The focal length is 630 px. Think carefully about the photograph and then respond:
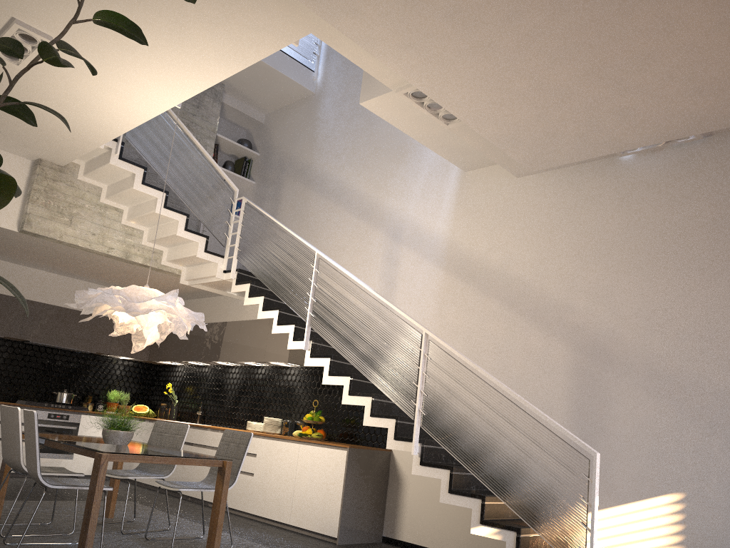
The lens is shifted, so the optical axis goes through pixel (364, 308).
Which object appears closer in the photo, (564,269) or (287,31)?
(287,31)

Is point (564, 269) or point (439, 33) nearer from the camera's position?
point (439, 33)

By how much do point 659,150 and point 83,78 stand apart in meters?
4.69

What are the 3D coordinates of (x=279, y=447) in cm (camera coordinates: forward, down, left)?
(659, 144, 89)

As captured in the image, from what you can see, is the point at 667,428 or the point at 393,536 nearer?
the point at 667,428

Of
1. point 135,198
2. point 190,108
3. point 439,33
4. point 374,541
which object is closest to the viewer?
point 439,33

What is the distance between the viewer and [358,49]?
4.28 metres

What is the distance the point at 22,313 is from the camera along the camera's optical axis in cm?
825

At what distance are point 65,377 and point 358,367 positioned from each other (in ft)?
17.6

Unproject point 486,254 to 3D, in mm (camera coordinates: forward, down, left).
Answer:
(6066, -522, -1168)

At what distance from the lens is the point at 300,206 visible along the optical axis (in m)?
8.29

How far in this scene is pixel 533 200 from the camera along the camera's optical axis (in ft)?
19.1

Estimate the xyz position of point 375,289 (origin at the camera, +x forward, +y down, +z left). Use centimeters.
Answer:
(700, -22, -11)

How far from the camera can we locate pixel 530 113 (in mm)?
4603

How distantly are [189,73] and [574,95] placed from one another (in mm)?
2838

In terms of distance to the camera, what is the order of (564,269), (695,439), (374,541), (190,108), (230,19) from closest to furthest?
(230,19)
(695,439)
(564,269)
(374,541)
(190,108)

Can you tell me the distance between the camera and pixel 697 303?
183 inches

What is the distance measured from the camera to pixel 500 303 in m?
5.84

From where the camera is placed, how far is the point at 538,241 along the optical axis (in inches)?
224

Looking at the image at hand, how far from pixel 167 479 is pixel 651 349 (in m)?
5.92

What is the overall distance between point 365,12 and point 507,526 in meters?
3.43

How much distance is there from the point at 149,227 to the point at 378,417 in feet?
13.4

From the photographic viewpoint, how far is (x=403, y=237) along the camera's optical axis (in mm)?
6882
